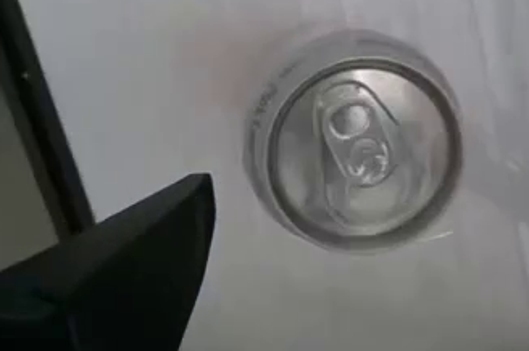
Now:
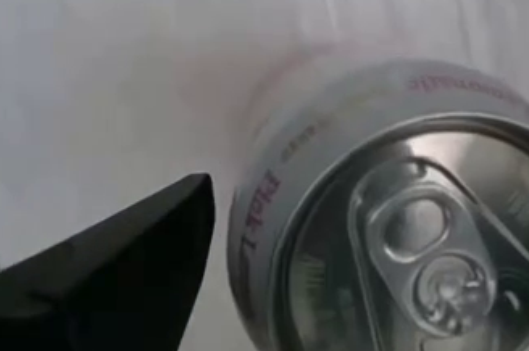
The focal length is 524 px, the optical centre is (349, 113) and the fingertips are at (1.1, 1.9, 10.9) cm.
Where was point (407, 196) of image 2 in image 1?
[348, 102]
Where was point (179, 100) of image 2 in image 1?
[213, 68]
